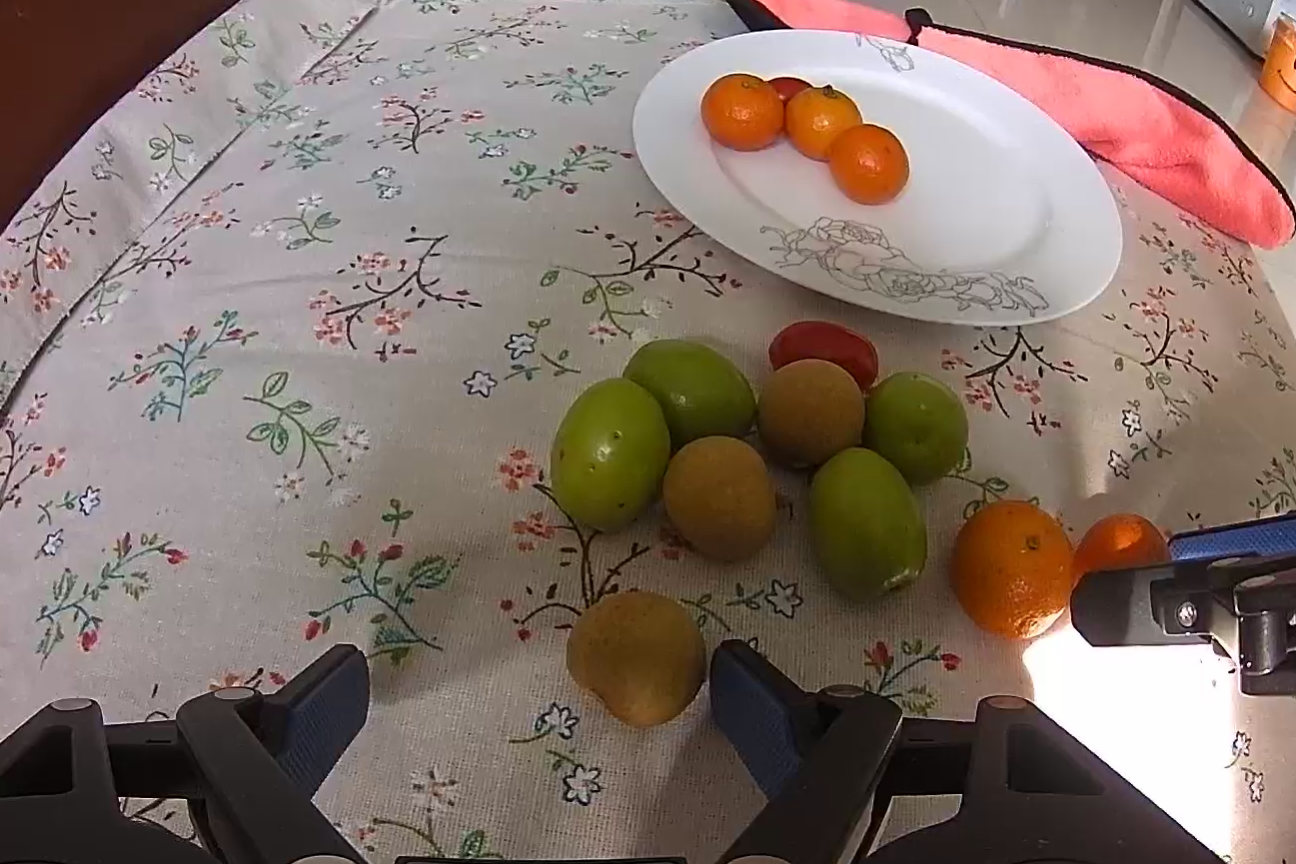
Suppose the small orange at pixel column 1011, row 564 gets towed away from the brown fruit at pixel column 634, row 650. Which side of the small orange at pixel column 1011, row 564 is at the back, right or left?
A) left
B) right
A
Which is horizontally closer to the left edge of the image, the brown fruit at pixel column 634, row 650 or the small orange at pixel column 1011, row 564?
A) the small orange
B) the brown fruit
B
Should a person facing the camera turn left to look at the white plate at pixel column 1005, row 218?
A) yes
B) no
A
